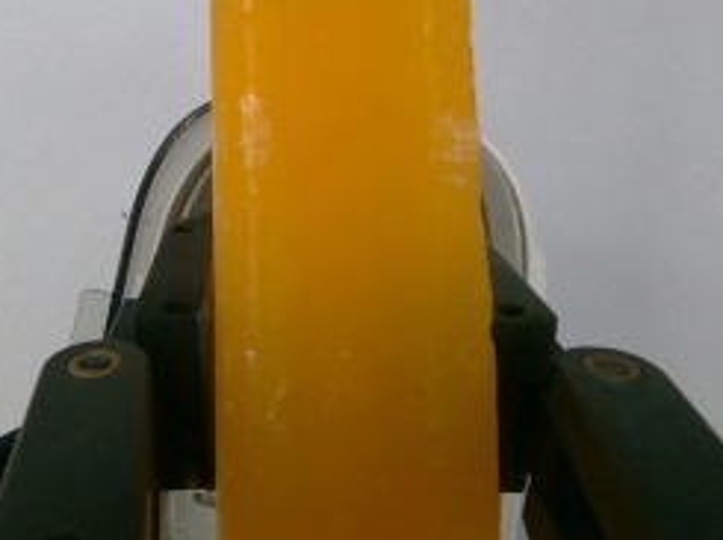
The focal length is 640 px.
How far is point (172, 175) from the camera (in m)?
0.12
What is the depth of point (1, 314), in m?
0.20
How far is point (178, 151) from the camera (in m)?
0.12
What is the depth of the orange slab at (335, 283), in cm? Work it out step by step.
Real span ≈ 3.3 cm
Edge pixels: (214, 287), (488, 279)
Span in pixels = √((488 − 214)² + (287 − 279)²) = 274 px
Depth = focal length × real span ÷ span in pixels = 640 × 3.3 ÷ 274 = 7.7 cm
